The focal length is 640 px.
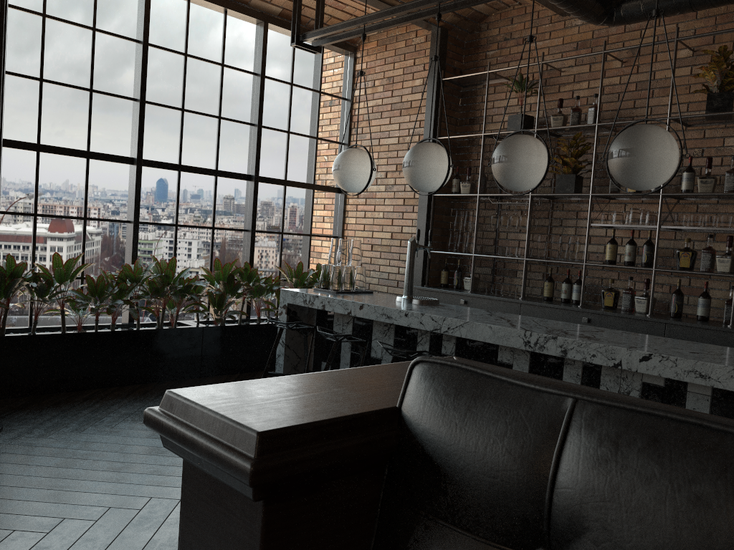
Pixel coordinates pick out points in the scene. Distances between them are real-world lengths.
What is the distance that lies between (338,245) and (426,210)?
1700mm

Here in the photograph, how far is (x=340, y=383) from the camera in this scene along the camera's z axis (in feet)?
2.33

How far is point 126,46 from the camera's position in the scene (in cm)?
550

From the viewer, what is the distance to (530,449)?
50cm

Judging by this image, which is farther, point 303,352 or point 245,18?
point 245,18

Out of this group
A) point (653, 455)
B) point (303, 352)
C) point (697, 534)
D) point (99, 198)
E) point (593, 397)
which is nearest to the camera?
point (697, 534)

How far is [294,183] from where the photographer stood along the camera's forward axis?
22.5 feet

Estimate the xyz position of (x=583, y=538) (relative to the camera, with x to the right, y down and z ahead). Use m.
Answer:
(0.16, 0.19, 0.46)

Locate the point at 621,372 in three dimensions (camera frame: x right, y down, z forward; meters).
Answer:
(1.28, 0.49, 3.21)

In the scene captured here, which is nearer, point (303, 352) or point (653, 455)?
point (653, 455)

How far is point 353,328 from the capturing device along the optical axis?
15.2 feet

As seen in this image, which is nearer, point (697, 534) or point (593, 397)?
point (697, 534)

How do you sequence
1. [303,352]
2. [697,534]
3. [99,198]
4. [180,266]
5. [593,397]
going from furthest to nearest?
[180,266] → [99,198] → [303,352] → [593,397] → [697,534]

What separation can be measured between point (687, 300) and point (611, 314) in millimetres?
648

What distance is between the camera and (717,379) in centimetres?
270

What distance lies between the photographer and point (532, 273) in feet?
19.7

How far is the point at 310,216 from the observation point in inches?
278

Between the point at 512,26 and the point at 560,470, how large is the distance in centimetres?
639

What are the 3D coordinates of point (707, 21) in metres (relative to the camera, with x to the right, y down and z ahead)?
(2.64, -1.96, 4.93)

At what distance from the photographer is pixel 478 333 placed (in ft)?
11.8

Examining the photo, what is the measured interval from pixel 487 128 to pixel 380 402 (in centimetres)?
609

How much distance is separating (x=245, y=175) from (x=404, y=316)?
3.11m

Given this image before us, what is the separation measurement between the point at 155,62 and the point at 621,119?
4107mm
